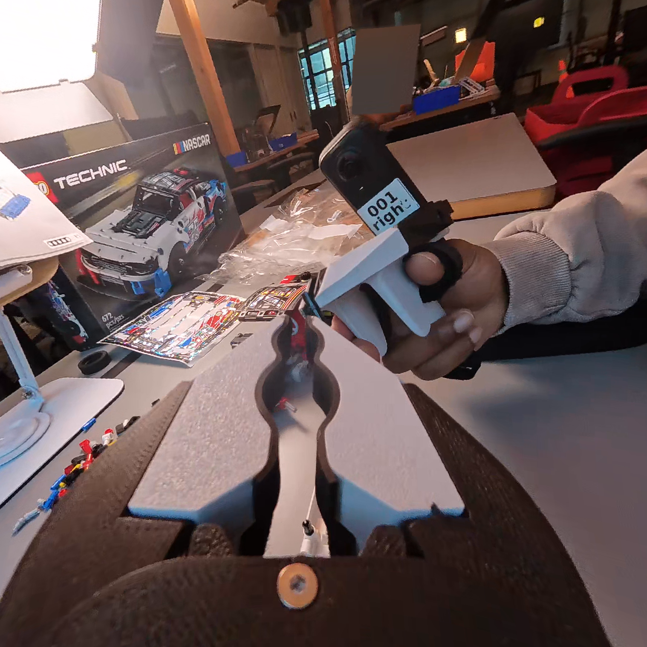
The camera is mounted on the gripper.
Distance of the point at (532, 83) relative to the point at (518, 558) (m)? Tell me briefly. approx 6.21m
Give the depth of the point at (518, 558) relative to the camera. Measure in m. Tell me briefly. Somewhere near 0.06m.
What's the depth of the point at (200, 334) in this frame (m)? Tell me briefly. The depth is 0.48m.
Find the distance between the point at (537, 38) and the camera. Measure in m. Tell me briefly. I'd say 5.06m.
